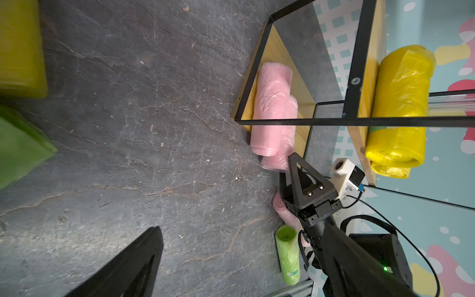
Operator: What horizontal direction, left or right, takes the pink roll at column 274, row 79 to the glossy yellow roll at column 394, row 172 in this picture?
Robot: right
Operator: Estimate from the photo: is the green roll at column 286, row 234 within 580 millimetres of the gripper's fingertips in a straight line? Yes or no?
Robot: Yes.
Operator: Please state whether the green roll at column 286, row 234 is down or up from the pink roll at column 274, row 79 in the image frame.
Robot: down
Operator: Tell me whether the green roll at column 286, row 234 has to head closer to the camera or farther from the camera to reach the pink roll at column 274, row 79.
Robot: closer
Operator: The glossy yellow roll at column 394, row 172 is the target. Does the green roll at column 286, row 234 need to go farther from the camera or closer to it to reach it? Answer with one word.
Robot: closer
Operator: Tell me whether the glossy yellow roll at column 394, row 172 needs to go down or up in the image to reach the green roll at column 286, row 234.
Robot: down
